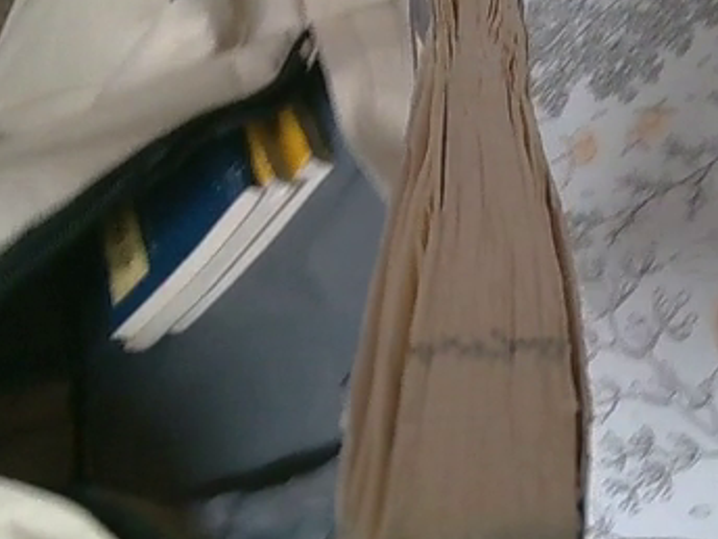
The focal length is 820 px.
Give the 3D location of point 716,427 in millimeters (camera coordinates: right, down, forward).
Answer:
(123, 54, 266)

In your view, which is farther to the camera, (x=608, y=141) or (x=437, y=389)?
(x=608, y=141)

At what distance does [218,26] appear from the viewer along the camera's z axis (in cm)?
36.9

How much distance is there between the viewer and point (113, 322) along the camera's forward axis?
1.410 feet

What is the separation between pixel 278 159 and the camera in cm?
35.9

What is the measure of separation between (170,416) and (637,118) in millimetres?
272

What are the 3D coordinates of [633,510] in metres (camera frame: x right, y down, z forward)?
(0.099, 0.087, 0.282)

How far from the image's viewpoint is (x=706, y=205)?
282 mm

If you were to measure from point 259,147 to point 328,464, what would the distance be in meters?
0.138

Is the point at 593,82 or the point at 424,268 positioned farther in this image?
the point at 593,82

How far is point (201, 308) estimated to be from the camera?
0.409m

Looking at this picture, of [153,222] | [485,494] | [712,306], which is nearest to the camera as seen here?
[485,494]

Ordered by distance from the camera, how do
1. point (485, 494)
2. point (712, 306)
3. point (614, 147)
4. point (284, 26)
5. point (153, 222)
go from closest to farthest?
point (485, 494), point (712, 306), point (614, 147), point (284, 26), point (153, 222)

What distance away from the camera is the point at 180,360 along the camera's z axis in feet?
1.389

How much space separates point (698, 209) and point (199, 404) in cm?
25.5

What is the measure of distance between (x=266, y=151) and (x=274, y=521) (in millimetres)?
158

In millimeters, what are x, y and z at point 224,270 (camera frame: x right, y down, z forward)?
(-61, 1, 391)

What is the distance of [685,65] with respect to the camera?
29.6cm

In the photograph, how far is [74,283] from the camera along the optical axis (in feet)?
1.530

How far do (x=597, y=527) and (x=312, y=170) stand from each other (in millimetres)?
188

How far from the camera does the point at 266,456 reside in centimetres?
38.1

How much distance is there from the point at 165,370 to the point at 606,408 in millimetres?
232

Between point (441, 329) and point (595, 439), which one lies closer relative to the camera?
point (441, 329)
